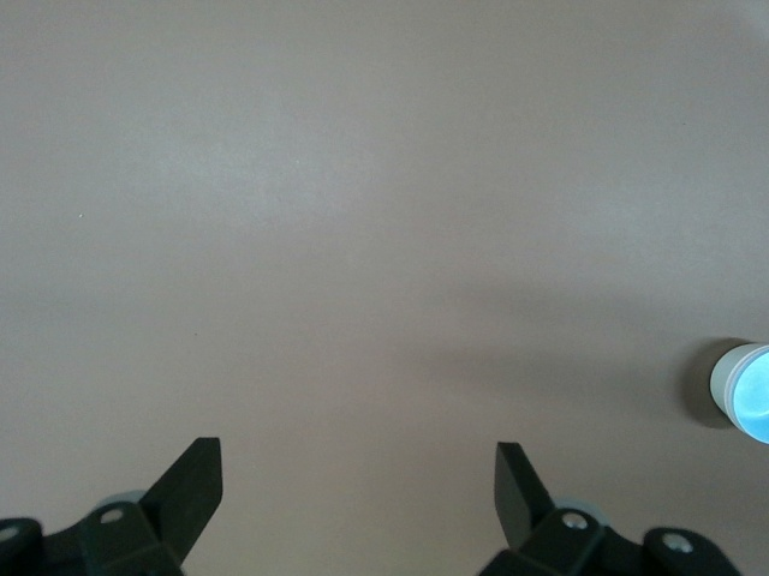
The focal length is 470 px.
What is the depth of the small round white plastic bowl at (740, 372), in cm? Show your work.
Real size ≈ 10.0 cm
Edges: (739, 346), (739, 428)
Apparent size = 428 - 346 = 82 px
Distance from the camera = focal length × real size / apparent size = 470 × 10.0 / 82 = 57.3 cm
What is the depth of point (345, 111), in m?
0.561
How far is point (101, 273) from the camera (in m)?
0.590
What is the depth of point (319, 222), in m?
0.577
